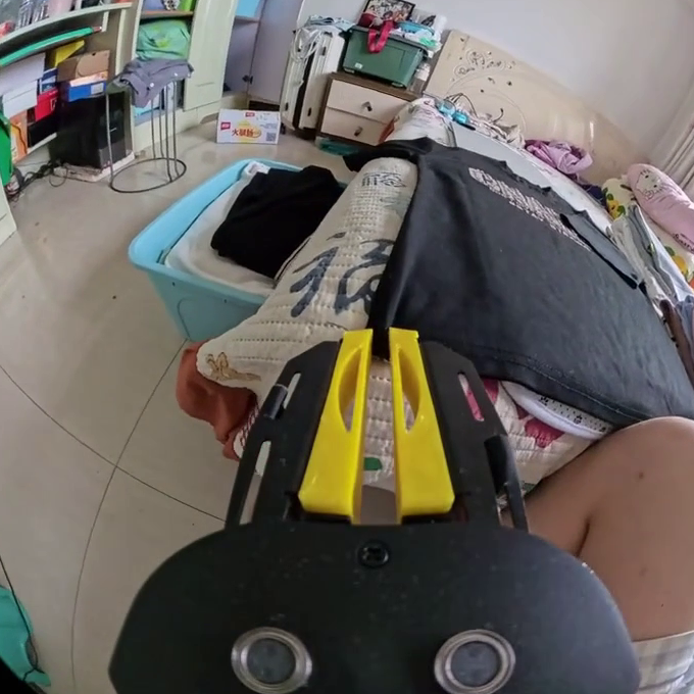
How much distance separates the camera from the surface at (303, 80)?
~127.9 centimeters.

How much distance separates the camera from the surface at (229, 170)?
~65.5 centimeters.

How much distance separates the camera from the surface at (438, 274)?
~20.2 centimeters.

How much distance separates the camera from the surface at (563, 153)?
~129.5 centimeters.

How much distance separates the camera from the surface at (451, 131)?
~88.4 centimeters.

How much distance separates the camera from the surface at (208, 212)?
~59.6 centimeters.

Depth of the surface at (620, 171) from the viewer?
~131.3 centimeters.

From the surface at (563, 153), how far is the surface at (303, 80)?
~179.2 centimeters.

